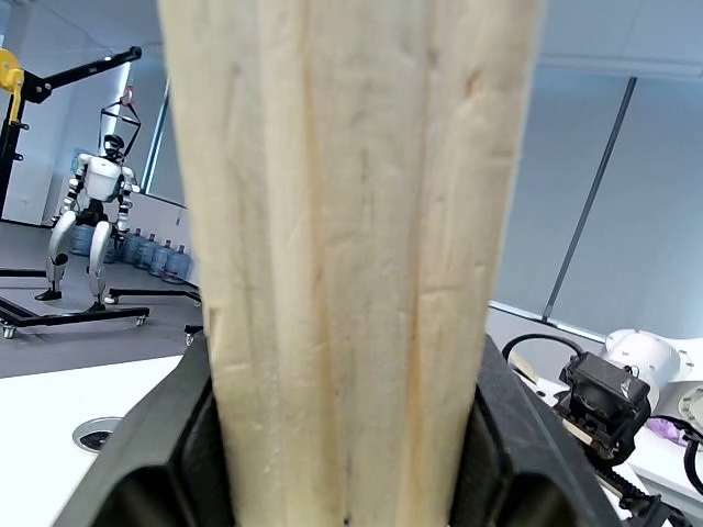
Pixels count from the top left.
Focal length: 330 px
### Pick the farther one: point (524, 388) or point (29, 491).
point (29, 491)

### Check if point (343, 472) is closer to camera than point (670, 407).
Yes

### What depth does the camera see point (637, 509) at in cm? No need to be exact. Number only.
22

### What is the distance between the camera and point (13, 501) in cm? No need to be exact. Number only.
21

### Find the distance between point (606, 450) and the camera. (Unit: cm) No need to be exact. Number only.
23

### how far is point (637, 509) from point (524, 388) in real life
(Unit: cm) No need to be exact. Number only.
26

